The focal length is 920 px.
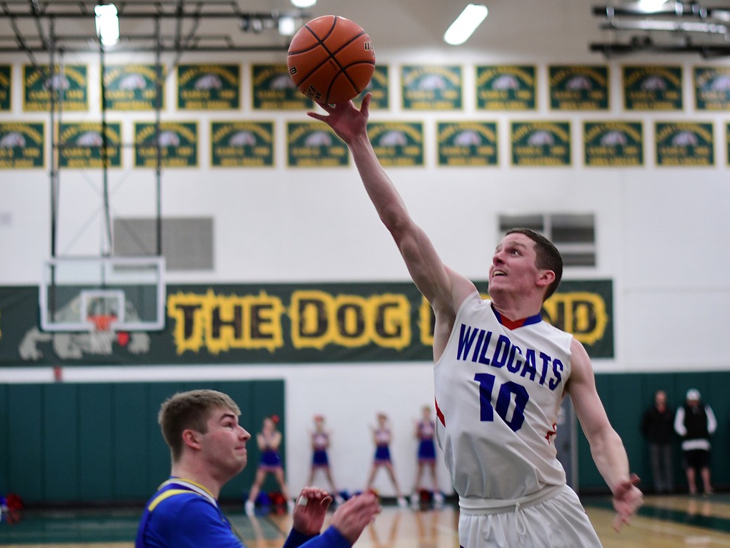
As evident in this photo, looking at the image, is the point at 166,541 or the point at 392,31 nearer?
the point at 166,541

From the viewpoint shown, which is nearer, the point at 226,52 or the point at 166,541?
the point at 166,541

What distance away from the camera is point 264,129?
17.9 meters

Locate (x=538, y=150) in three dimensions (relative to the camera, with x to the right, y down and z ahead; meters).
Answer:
(3.44, -2.44, 18.23)

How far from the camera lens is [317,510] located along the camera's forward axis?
3092 millimetres

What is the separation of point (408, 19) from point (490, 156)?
3.13 metres

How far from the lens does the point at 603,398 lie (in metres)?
17.7

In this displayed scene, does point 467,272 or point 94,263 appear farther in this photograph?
point 467,272

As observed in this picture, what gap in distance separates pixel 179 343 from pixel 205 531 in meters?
14.9

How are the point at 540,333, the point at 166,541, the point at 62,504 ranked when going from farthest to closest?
the point at 62,504 > the point at 540,333 > the point at 166,541

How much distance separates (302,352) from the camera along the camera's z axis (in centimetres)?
1763

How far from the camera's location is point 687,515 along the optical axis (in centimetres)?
1407

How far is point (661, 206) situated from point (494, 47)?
4.62 metres

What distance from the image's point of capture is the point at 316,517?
3.10 metres

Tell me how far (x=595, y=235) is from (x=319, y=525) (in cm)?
1589

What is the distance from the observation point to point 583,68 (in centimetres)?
1843

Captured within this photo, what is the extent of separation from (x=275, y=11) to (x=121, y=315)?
6.97 m

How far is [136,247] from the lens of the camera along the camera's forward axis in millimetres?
17286

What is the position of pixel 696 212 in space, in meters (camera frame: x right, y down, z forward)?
(6.66, -1.23, 18.48)

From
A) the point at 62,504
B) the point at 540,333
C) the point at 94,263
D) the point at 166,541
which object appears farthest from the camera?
the point at 62,504

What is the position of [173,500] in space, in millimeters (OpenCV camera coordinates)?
(-602, 711, 2893)

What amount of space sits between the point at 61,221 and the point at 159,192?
2411 millimetres

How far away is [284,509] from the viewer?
644 inches
